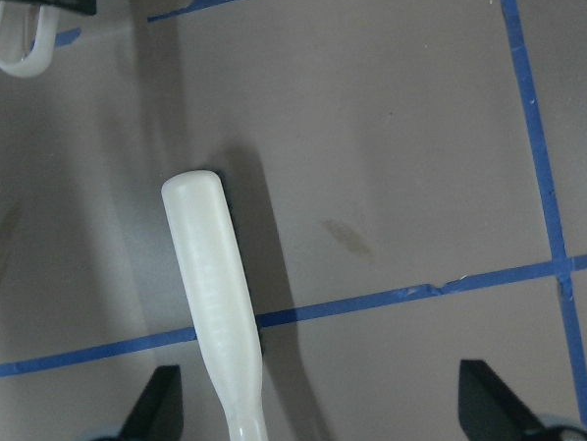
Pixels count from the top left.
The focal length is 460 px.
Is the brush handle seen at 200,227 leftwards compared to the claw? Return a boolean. True
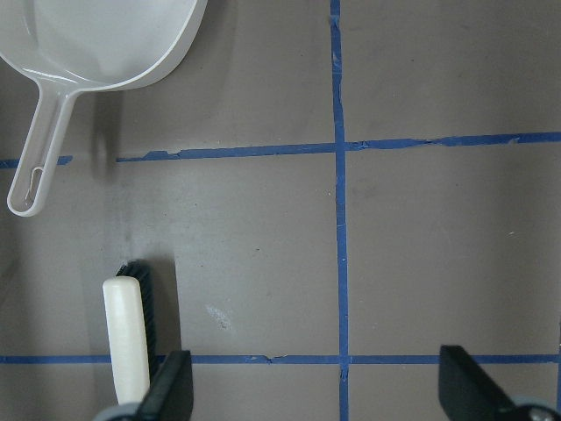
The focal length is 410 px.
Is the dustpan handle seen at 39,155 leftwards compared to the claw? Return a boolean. True
